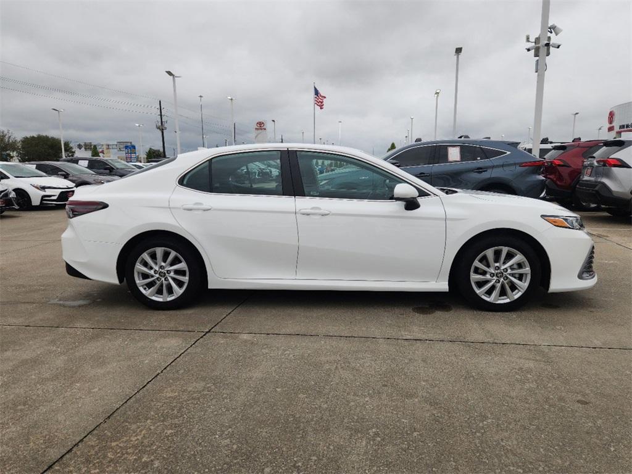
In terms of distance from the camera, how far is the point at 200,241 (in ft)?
13.1

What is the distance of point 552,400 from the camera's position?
2551 millimetres

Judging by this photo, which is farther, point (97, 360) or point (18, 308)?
point (18, 308)

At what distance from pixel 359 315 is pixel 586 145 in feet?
30.5

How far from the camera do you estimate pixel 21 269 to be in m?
5.82

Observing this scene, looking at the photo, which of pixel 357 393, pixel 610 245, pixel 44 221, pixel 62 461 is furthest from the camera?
pixel 44 221

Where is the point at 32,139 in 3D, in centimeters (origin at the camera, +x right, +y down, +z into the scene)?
(-4795, -1643, 7494)

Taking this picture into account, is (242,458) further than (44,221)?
No

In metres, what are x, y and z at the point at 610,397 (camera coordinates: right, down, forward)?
(1.71, 0.93, 2.58)

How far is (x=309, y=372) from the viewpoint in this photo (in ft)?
9.51

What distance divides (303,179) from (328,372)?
184 cm

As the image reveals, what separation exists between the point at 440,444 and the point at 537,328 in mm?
1939

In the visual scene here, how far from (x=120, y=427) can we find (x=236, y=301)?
2.13m

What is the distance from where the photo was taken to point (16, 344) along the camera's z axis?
11.2ft

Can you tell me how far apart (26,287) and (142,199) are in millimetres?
2126

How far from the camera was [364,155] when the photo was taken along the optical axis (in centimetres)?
412

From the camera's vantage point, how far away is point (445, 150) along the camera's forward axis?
26.2 feet

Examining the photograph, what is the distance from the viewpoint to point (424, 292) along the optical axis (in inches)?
183

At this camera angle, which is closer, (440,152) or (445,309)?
(445,309)

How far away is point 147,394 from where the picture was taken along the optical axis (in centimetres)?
266

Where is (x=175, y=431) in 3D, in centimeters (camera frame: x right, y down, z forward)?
(-73, 101, 230)

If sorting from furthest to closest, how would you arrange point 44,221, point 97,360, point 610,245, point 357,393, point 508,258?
point 44,221, point 610,245, point 508,258, point 97,360, point 357,393

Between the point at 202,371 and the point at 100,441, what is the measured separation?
785mm
